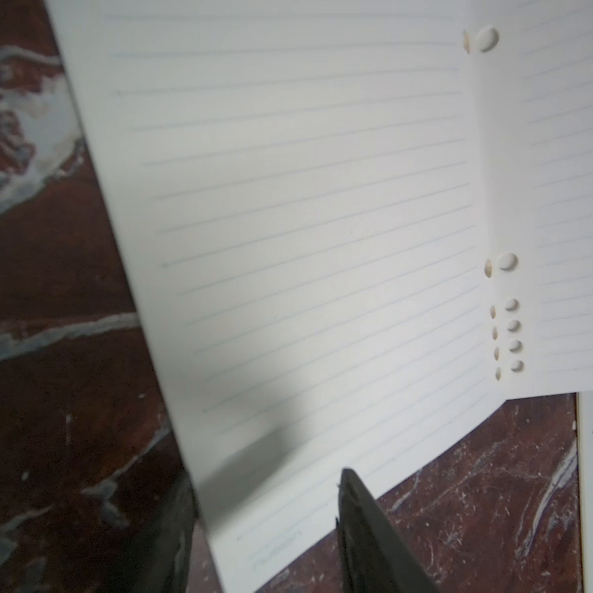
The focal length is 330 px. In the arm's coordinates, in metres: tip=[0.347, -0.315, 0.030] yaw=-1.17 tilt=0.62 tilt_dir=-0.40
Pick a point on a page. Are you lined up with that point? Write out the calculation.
Page: pixel (276, 124)
Going straight down, the gripper lands at: (246, 462)
Gap right in the image ≈ 0.009 m
Gap up in the image ≈ 0.098 m
Image right, in the arm's axes = (cos(yaw), sin(yaw)) = (cos(-1.17), sin(-1.17)) = (0.390, -0.921)
Image up, in the arm's axes = (-sin(yaw), cos(yaw)) = (0.921, 0.390)
Move = gap right * image right + gap up * image up = 0.009 * (0.390, -0.921) + 0.098 * (0.921, 0.390) = (0.094, 0.030) m
Goal = tip + move = (0.347, -0.315) + (0.094, 0.030) = (0.441, -0.285) m
Length of the move = sqrt(0.094^2 + 0.030^2) = 0.099 m
Lined up (within 0.02 m)? 0.099 >= 0.02, so no
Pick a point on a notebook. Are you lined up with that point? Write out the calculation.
Notebook: pixel (421, 227)
Going straight down, the gripper lands at: (246, 462)
Gap right in the image ≈ 0.071 m
Gap up in the image ≈ 0.073 m
Image right, in the arm's axes = (cos(yaw), sin(yaw)) = (cos(-1.17), sin(-1.17)) = (0.390, -0.921)
Image up, in the arm's axes = (-sin(yaw), cos(yaw)) = (0.921, 0.390)
Move = gap right * image right + gap up * image up = 0.071 * (0.390, -0.921) + 0.073 * (0.921, 0.390) = (0.095, -0.037) m
Goal = tip + move = (0.347, -0.315) + (0.095, -0.037) = (0.442, -0.352) m
Length of the move = sqrt(0.095^2 + (-0.037)^2) = 0.102 m
Lined up (within 0.02 m)? 0.102 >= 0.02, so no
